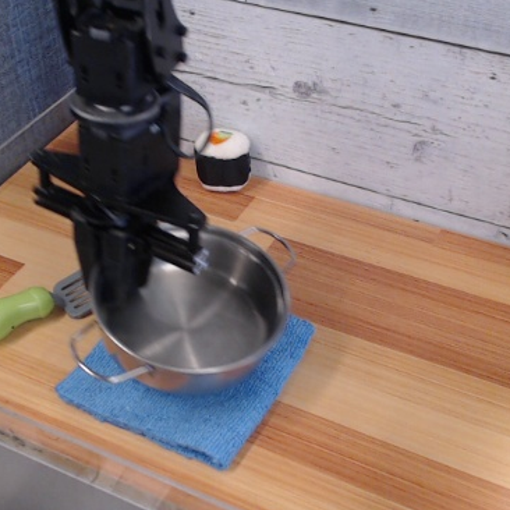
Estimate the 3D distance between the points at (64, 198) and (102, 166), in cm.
4.7
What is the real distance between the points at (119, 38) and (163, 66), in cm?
2.7
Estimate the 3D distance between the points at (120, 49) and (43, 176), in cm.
10.1
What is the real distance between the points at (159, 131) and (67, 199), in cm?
6.5
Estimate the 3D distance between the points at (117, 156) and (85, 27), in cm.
5.8
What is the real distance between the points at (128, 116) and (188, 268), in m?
0.08
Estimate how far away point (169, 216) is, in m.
0.40
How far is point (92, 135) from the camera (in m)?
0.39
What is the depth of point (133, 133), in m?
0.39
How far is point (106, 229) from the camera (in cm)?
42.7
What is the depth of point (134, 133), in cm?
38.7
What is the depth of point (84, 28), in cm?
35.9
